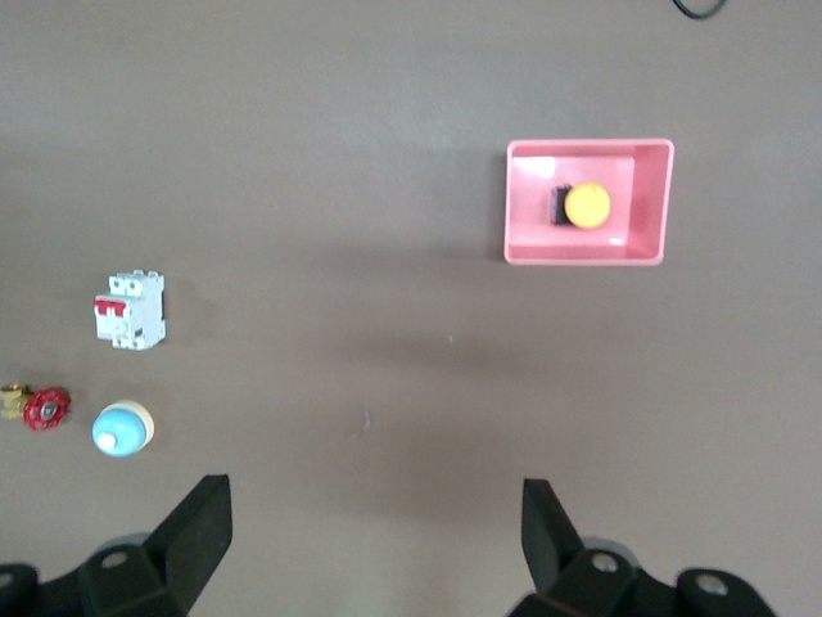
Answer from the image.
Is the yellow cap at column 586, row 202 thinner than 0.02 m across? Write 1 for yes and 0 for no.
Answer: 0
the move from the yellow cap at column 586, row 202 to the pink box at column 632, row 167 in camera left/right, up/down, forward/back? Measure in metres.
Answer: Right 0.069 m, up 0.049 m and forward 0.063 m.
